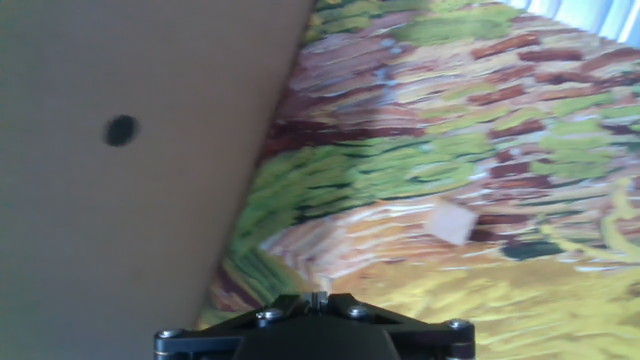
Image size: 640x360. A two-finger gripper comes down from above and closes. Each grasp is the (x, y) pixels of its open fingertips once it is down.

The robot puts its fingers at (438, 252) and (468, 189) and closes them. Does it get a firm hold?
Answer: Yes

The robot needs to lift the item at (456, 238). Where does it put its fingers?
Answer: [[420, 206], [474, 231]]

